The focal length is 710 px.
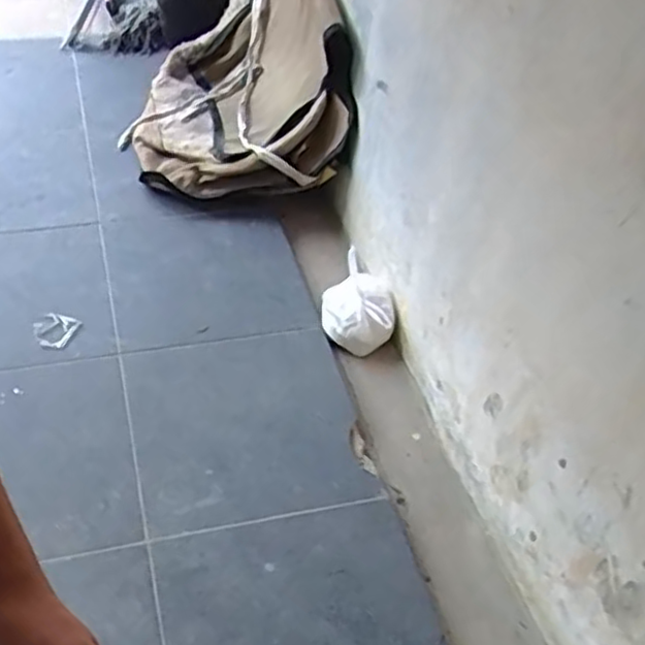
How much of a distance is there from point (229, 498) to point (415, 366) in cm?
42.2

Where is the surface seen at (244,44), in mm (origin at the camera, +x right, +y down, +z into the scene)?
(-186, -630, 1718)

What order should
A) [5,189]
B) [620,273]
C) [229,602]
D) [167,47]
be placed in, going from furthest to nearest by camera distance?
[167,47] → [5,189] → [229,602] → [620,273]

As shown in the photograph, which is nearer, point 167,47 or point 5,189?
point 5,189

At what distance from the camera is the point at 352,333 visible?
1319mm

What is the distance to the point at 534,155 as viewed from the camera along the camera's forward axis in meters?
0.975

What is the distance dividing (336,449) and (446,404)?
0.202 metres

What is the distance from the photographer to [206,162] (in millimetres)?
1569

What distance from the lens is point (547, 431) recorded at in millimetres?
937

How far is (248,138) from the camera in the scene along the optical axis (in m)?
1.638

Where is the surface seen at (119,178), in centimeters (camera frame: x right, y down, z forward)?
(-45.1, -31.4, 158.3)

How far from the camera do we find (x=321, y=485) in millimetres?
1090

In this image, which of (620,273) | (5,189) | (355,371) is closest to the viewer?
(620,273)

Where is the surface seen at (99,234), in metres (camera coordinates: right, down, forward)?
(-0.462, -0.178, 1.464)

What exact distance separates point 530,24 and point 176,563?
83.0cm

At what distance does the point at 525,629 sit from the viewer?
0.991 meters

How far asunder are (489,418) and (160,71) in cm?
124.7

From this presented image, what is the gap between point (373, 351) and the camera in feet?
4.310

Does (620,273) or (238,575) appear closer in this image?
(620,273)

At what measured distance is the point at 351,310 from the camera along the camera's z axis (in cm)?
132.1

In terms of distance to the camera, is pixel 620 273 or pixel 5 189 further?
pixel 5 189

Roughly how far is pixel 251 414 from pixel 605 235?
60.2cm

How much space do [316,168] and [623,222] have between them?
2.699ft
